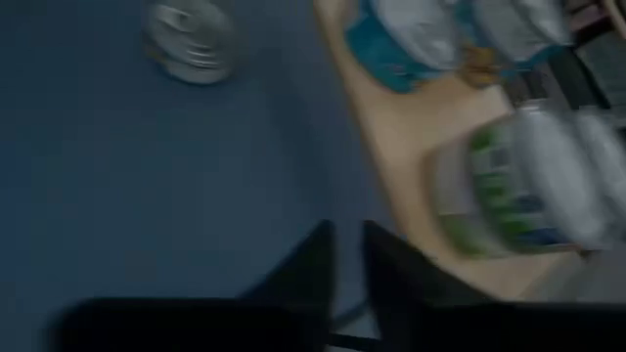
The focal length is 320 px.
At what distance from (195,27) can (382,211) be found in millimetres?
275

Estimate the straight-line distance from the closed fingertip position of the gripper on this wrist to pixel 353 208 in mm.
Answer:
251

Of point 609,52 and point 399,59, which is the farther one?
point 609,52

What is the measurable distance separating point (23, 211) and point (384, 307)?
9.82 inches

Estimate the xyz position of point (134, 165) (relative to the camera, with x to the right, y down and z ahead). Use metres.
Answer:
(-0.144, -0.010, 0.254)

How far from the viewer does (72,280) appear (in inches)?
8.38

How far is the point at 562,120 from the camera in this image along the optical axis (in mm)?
200

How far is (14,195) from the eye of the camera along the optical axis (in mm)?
210

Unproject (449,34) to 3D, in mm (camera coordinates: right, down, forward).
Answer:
(83, -89, 196)

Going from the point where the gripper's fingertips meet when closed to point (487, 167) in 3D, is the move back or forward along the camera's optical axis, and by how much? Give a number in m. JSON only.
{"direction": "forward", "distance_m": 0.060}

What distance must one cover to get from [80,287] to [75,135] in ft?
0.368

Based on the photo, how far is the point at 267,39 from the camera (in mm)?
367

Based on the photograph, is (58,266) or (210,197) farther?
(210,197)

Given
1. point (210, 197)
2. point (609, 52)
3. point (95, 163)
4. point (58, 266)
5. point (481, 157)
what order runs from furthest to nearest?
point (609, 52) → point (210, 197) → point (95, 163) → point (58, 266) → point (481, 157)

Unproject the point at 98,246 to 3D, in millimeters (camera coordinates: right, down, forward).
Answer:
(-155, 49, 226)

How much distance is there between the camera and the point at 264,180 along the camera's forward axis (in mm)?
310

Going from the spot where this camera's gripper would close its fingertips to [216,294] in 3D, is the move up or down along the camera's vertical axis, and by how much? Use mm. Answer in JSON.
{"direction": "down", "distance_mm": 76}

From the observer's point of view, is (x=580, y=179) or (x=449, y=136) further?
(x=449, y=136)

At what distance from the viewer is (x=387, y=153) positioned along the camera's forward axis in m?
0.198

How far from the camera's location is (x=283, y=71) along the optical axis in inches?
14.36

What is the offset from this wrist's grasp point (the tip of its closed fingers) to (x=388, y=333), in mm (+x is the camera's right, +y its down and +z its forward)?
(7, 19, -32)

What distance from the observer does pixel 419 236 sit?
0.190 metres

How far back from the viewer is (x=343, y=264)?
0.328 metres

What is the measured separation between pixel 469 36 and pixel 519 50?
38 millimetres

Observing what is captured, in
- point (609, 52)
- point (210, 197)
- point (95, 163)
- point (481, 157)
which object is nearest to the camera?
point (481, 157)

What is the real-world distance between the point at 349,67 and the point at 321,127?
0.167 metres

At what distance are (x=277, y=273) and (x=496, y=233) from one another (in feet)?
0.486
